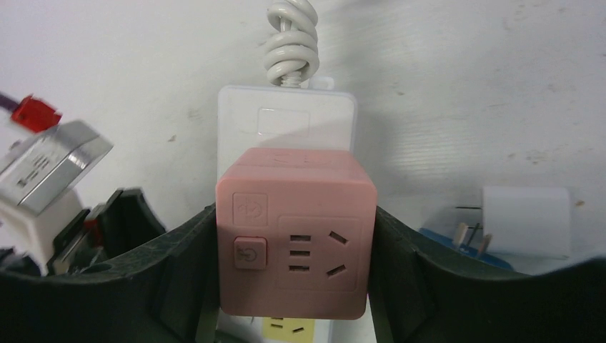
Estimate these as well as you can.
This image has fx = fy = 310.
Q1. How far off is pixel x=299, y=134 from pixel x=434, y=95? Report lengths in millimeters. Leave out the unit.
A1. 119

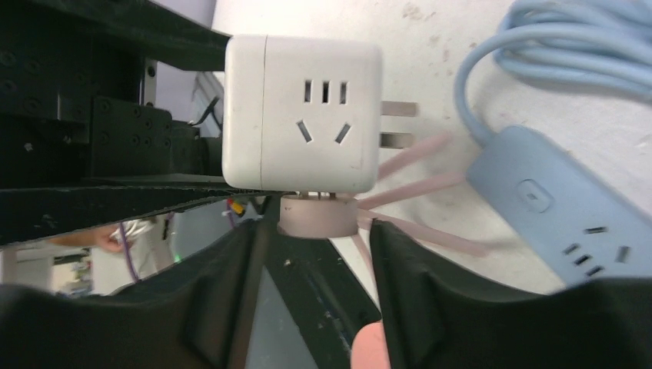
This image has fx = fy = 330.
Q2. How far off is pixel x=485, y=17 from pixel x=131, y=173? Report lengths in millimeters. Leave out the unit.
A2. 235

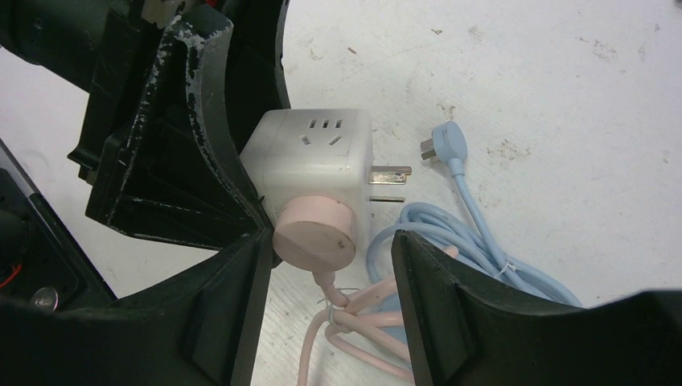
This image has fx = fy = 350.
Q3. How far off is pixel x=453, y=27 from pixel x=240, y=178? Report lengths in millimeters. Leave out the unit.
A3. 327

